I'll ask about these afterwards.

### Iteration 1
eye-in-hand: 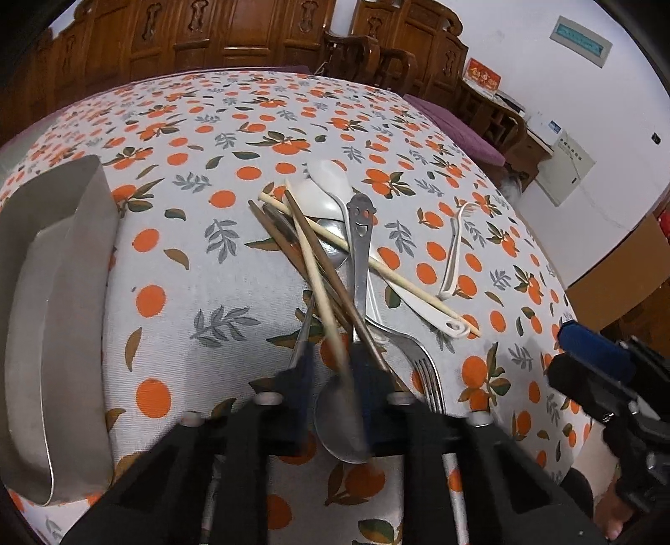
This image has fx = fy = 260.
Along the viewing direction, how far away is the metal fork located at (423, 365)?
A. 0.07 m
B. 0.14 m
B. 0.14 m
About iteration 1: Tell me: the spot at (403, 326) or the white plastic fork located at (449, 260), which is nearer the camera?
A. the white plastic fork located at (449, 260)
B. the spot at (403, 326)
B. the spot at (403, 326)

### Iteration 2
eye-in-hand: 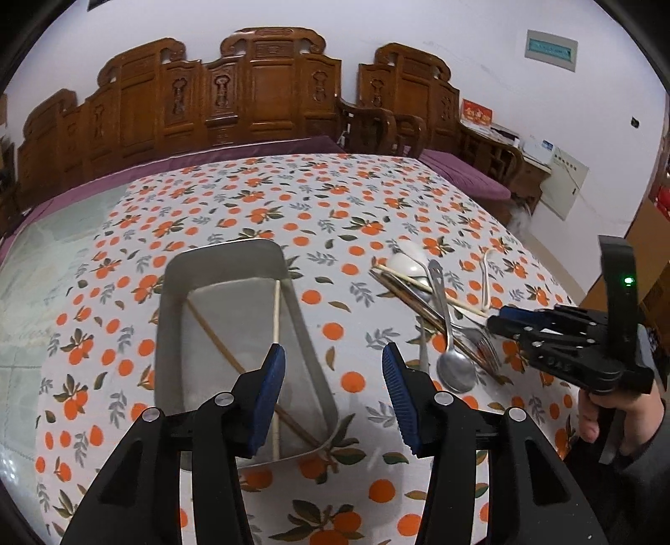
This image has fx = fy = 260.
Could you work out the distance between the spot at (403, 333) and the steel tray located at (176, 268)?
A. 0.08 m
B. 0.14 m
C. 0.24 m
C. 0.24 m
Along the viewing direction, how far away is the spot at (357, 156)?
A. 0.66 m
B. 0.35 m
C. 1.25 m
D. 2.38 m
A. 0.66 m
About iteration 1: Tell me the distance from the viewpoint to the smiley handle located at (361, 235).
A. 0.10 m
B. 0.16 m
B. 0.16 m
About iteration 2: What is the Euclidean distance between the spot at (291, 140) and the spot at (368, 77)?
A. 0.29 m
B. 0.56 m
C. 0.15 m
B. 0.56 m

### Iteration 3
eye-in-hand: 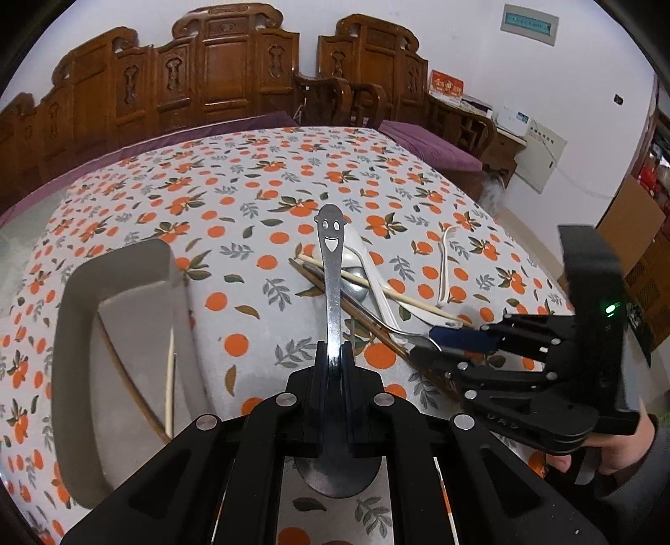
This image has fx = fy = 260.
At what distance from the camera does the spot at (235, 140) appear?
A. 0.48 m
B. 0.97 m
A. 0.48 m
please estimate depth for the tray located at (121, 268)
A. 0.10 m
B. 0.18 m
B. 0.18 m
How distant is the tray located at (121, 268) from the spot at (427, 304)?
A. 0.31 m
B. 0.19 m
A. 0.31 m
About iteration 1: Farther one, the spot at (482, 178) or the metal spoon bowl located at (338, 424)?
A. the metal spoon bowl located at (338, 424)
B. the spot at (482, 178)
B. the spot at (482, 178)

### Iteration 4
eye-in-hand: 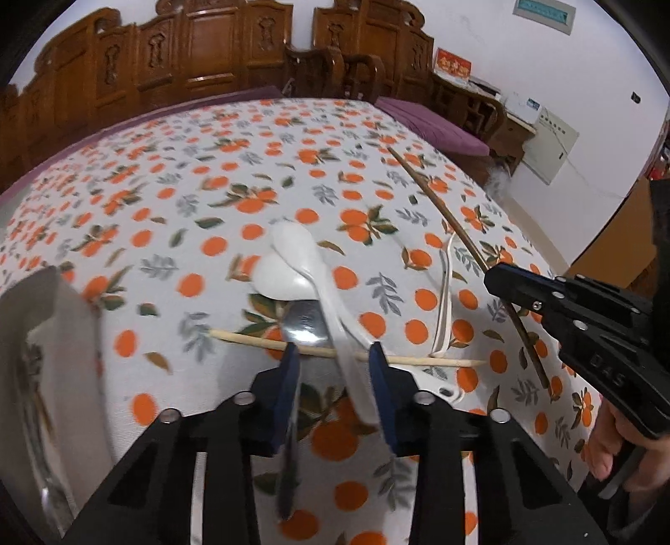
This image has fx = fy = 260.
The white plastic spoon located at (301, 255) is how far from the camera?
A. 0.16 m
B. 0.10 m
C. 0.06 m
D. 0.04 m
A. 0.16 m

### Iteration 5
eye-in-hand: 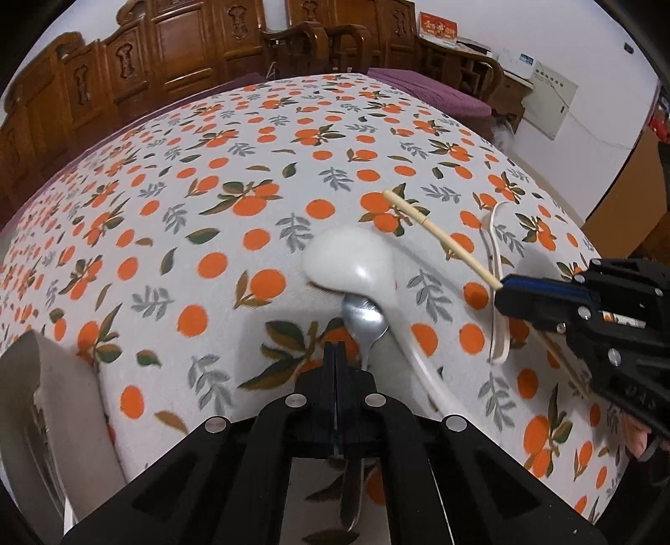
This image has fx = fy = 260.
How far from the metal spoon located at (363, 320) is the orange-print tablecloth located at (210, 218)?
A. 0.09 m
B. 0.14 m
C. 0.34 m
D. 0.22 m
B. 0.14 m

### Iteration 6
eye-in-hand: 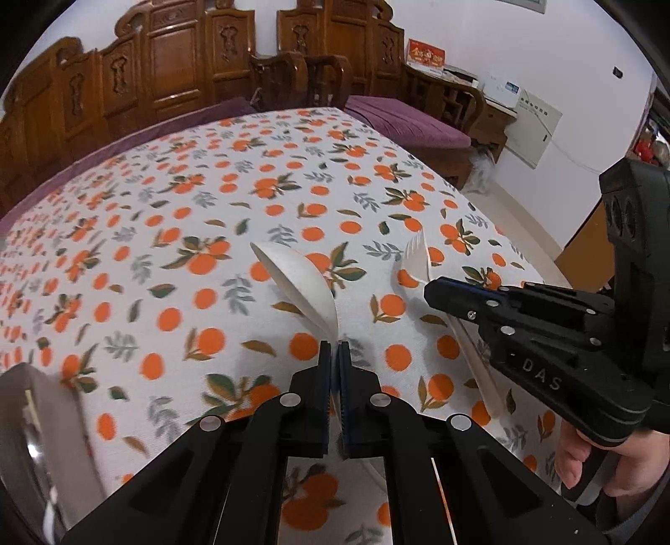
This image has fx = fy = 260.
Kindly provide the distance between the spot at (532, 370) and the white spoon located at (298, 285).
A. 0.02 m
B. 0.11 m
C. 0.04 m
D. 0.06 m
B. 0.11 m
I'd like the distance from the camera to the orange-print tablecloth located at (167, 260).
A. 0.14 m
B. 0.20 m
B. 0.20 m
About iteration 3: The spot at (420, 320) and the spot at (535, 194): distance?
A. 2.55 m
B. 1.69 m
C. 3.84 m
B. 1.69 m
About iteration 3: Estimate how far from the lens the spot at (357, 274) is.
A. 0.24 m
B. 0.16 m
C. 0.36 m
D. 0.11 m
A. 0.24 m
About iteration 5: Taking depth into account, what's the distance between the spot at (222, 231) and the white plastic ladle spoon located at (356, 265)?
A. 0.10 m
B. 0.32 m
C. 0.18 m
A. 0.10 m
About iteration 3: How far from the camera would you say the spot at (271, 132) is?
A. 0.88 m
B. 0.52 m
B. 0.52 m
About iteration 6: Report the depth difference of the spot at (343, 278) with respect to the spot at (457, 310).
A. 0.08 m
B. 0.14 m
A. 0.08 m
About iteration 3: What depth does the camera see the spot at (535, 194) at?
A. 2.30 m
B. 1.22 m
B. 1.22 m
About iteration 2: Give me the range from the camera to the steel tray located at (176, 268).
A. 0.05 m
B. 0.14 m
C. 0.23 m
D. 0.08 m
C. 0.23 m
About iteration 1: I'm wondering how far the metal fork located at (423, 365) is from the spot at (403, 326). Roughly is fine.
0.03 m
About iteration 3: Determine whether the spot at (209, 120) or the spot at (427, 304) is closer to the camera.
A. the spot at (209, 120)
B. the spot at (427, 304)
B. the spot at (427, 304)
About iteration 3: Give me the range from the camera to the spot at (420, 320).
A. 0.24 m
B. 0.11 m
A. 0.24 m
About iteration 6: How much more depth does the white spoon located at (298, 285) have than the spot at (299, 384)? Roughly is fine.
0.03 m
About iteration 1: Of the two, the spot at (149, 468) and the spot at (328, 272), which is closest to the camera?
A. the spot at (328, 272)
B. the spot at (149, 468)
B. the spot at (149, 468)
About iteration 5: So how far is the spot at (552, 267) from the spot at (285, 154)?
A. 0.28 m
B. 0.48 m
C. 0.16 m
A. 0.28 m
